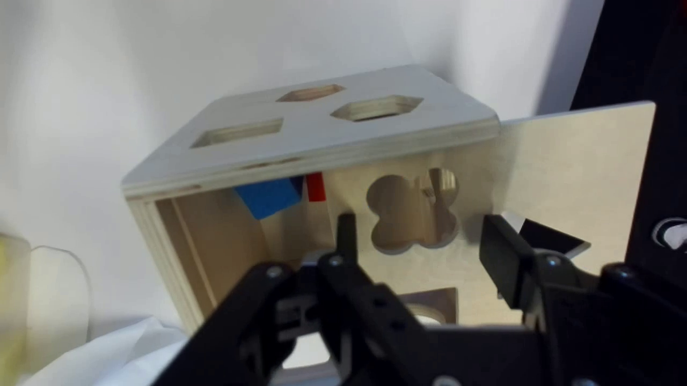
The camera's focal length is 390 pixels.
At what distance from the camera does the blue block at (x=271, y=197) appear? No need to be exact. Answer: 9 in
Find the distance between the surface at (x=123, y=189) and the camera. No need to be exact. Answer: 6 in
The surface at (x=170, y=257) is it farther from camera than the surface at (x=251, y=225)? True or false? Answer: false
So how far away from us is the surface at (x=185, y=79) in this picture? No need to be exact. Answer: 10 in
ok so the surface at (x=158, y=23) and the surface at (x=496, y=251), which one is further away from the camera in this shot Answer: the surface at (x=158, y=23)
